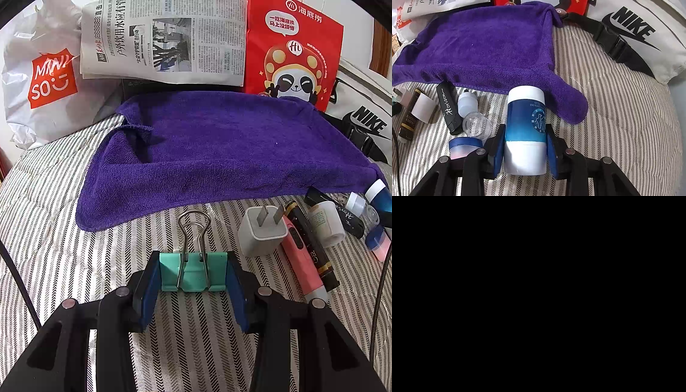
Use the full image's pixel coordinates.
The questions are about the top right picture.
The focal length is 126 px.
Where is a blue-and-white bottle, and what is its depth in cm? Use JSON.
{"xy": [526, 130], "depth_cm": 9.1}
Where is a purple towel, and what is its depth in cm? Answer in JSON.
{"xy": [482, 49], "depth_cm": 19.2}
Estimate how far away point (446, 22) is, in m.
0.254
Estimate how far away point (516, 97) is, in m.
0.107
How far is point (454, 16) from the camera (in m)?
0.248
